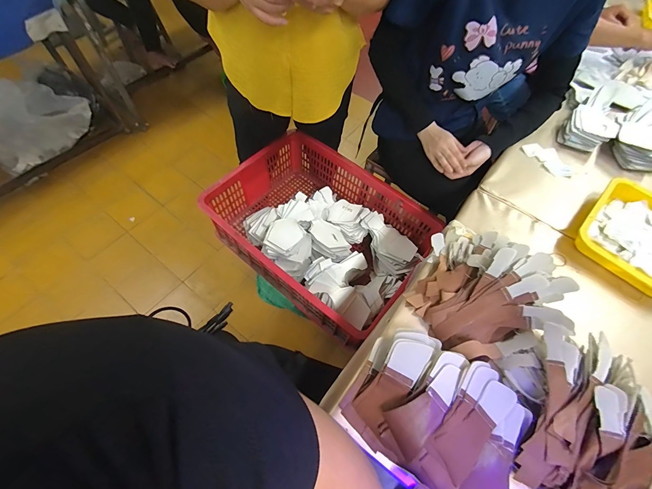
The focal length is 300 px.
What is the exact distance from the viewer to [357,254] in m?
0.911

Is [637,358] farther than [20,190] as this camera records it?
No

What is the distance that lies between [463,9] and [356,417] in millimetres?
770

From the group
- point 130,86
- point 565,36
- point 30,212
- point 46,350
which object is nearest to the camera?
point 46,350

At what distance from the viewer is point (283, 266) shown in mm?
870

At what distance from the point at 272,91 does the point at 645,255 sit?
873mm

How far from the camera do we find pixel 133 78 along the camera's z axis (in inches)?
69.98

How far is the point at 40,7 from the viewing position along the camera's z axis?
1101 millimetres

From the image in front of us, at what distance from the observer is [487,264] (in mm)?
506

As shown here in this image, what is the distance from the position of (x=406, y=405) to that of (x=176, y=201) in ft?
4.645

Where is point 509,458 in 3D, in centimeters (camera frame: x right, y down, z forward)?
(24.6, 28.7, 39.9)

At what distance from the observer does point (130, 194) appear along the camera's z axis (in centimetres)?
147.1

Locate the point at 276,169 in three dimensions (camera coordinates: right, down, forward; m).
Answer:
(-0.173, -0.263, 1.041)

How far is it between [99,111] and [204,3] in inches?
55.56

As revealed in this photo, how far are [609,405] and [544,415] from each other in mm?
83

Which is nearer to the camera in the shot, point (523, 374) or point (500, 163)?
point (523, 374)

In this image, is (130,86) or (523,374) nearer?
(523,374)

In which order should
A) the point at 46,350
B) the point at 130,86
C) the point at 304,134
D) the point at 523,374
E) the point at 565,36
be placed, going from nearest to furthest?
the point at 46,350
the point at 523,374
the point at 565,36
the point at 304,134
the point at 130,86

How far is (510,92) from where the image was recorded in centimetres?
113.1

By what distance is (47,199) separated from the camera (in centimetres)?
141.7

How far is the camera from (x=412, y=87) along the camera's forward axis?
0.779 m

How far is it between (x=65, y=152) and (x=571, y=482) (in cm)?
213.7

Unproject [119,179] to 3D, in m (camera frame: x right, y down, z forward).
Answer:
(-1.051, -0.329, 1.512)
